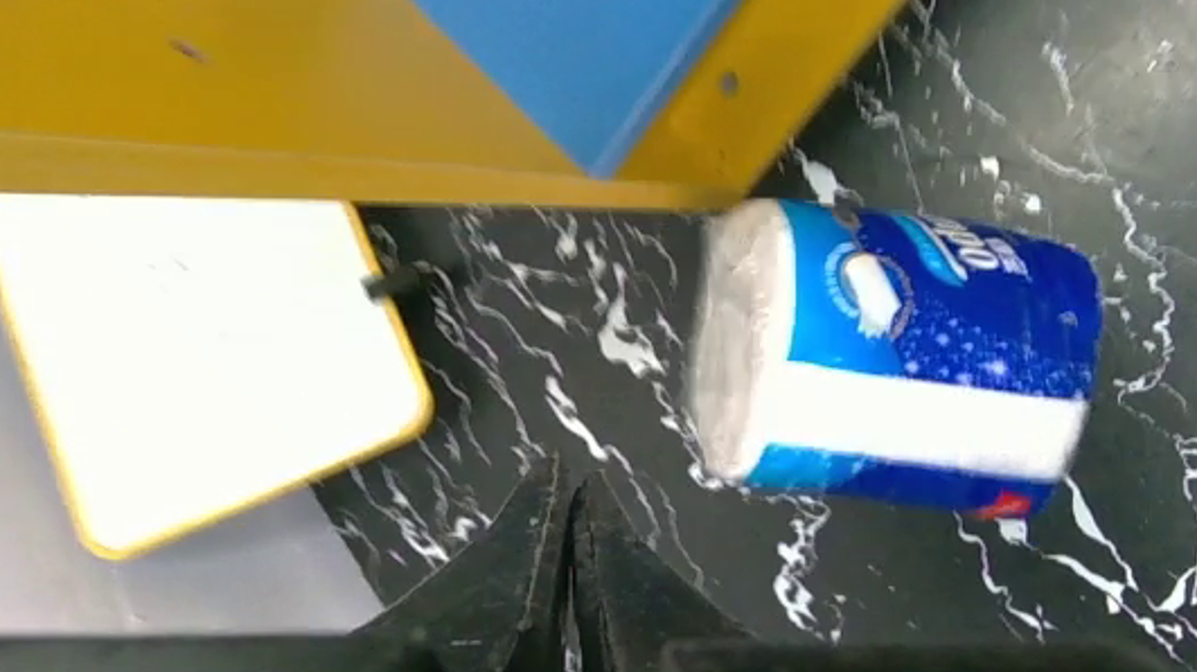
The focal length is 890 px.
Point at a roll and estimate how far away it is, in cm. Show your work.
Location: (900, 359)
Opposite edges: (695, 331), (1092, 383)
Apparent size = sqrt((1092 - 695)^2 + (383 - 331)^2) = 400 px
Actual size ≈ 13.1 cm
Depth = focal length * actual size / apparent size = 890 * 13.1 / 400 = 29.1 cm
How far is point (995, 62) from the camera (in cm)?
34.9
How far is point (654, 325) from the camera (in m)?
0.445
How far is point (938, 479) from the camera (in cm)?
28.7
